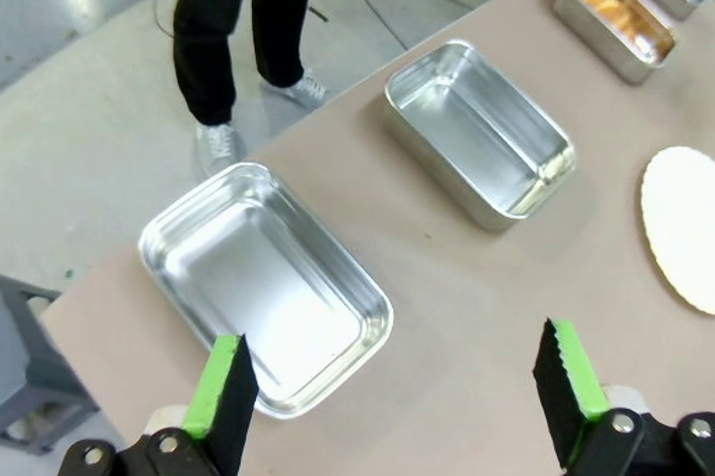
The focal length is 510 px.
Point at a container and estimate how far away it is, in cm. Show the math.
Pixel: (242, 261)
Opposite edges: (202, 339), (329, 234)
Size in pixels = √((329 - 202)² + (339 - 234)²) = 165 px
True size ≈ 13.3 cm
Depth = focal length × true size / size in pixels = 510 × 13.3 / 165 = 41.1 cm
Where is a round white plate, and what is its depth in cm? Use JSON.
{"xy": [700, 226], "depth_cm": 54.2}
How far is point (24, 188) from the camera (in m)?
1.31
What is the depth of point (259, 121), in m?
1.54
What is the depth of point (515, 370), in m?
0.44
